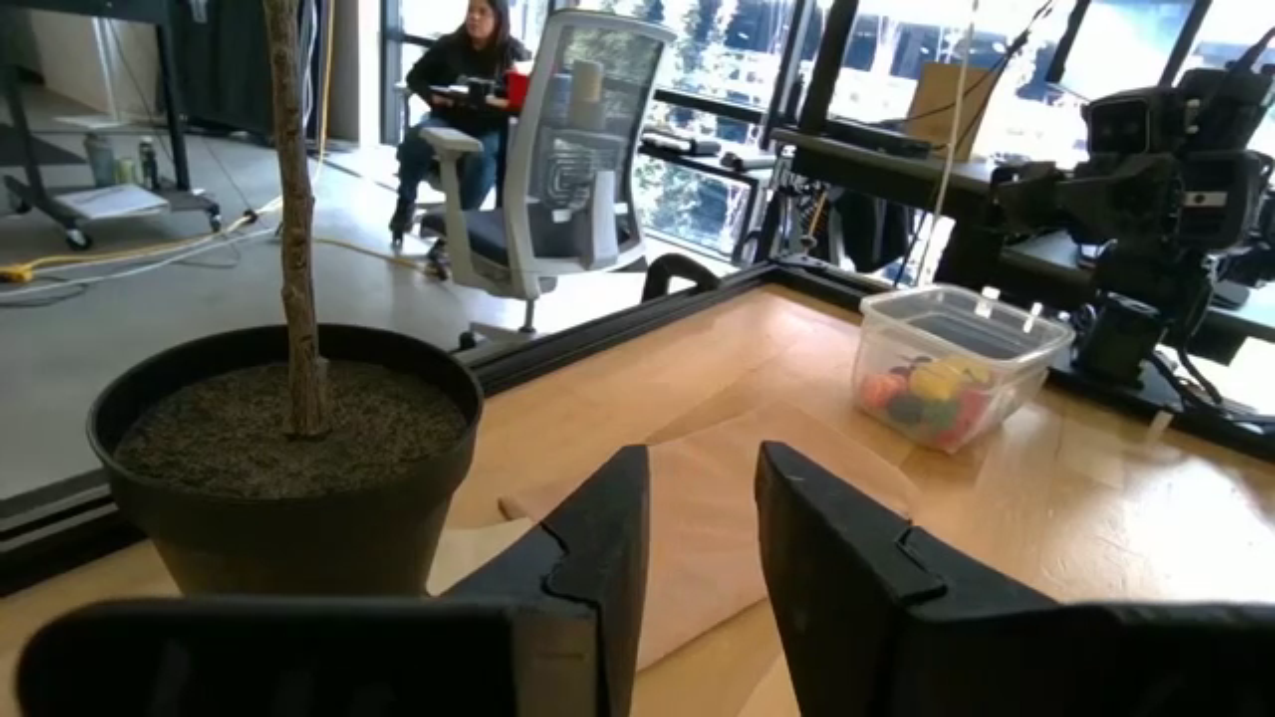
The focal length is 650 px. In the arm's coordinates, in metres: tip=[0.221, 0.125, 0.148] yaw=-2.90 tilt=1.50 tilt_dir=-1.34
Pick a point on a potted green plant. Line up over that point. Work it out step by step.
Potted green plant: at (285, 451)
Spot straight below the gripper: below the picture
Offset right in the picture ≈ -0.121 m
Offset up in the picture ≈ 0.098 m
Picture right, in the arm's axes = (cos(yaw), sin(yaw)) = (cos(-2.90), sin(-2.90)) = (-0.971, -0.239)
Picture up, in the arm's axes = (-sin(yaw), cos(yaw)) = (0.239, -0.971)
Move = offset right · picture right + offset up · picture up = -0.121 · (-0.971, -0.239) + 0.098 · (0.239, -0.971) = (0.141, -0.066) m
Target = tip + move = (0.221, 0.125) + (0.141, -0.066) = (0.362, 0.059) m
Length of the move = √(0.141² + (-0.066)²) = 0.156 m
Lined up to begin with (within 0.02 m)? 0.156 ≥ 0.02, so no
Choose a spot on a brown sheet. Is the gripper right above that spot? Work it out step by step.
Brown sheet: at (706, 566)
Spot straight below the gripper: below the picture
Offset right in the picture ≈ 0.050 m
Offset up in the picture ≈ 0.152 m
Picture right, in the arm's axes = (cos(yaw), sin(yaw)) = (cos(-2.90), sin(-2.90)) = (-0.971, -0.239)
Picture up, in the arm's axes = (-sin(yaw), cos(yaw)) = (0.239, -0.971)
Move = offset right · picture right + offset up · picture up = 0.050 · (-0.971, -0.239) + 0.152 · (0.239, -0.971) = (-0.012, -0.160) m
Target = tip + move = (0.221, 0.125) + (-0.012, -0.160) = (0.209, -0.035) m
Length of the move = √((-0.012)² + (-0.160)²) = 0.160 m
Lined up (within 0.02 m)? 0.160 ≥ 0.02, so no
